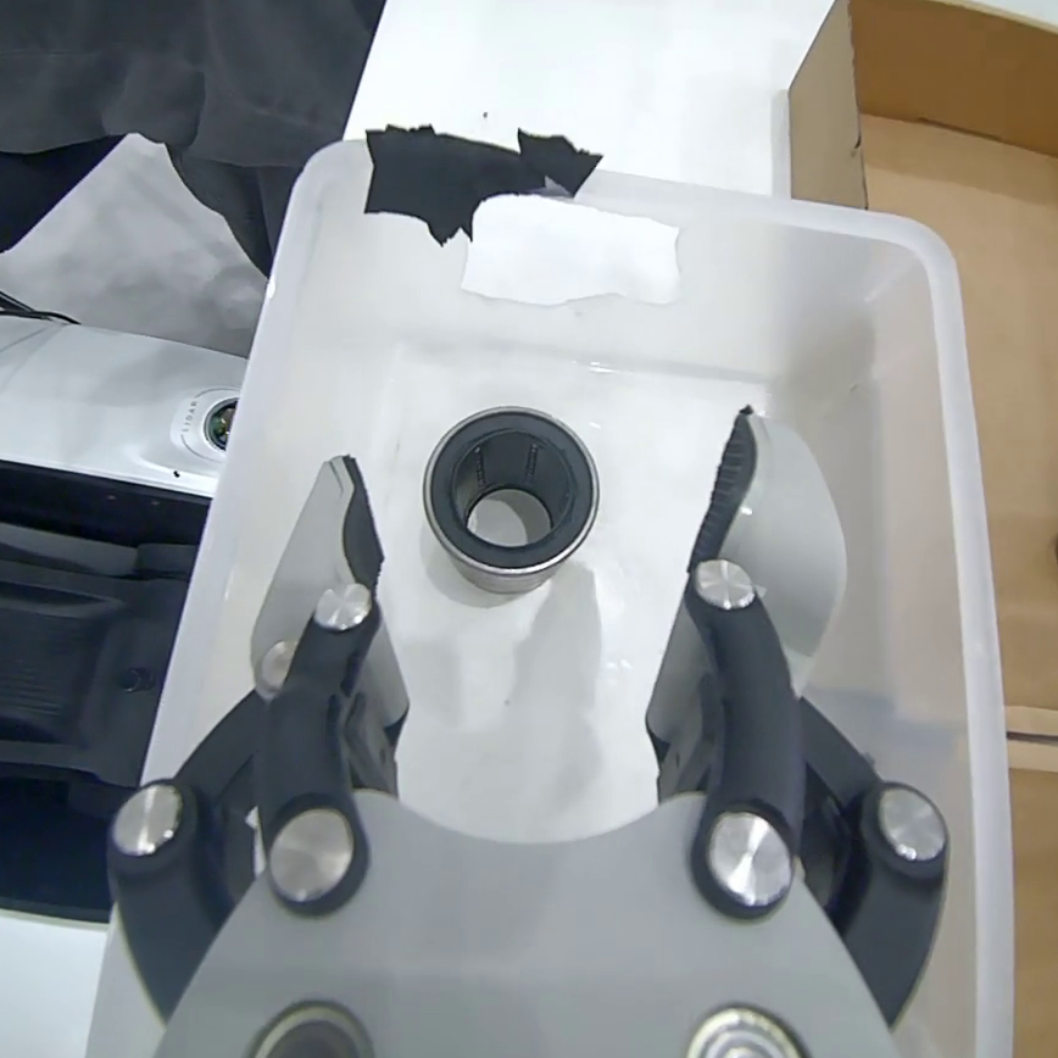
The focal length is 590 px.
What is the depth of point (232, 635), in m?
0.13
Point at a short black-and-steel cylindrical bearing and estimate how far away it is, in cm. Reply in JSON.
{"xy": [508, 564], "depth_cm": 16.9}
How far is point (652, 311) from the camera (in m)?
0.23
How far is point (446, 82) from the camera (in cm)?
30.8
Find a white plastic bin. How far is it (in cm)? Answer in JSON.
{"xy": [953, 419], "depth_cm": 16.2}
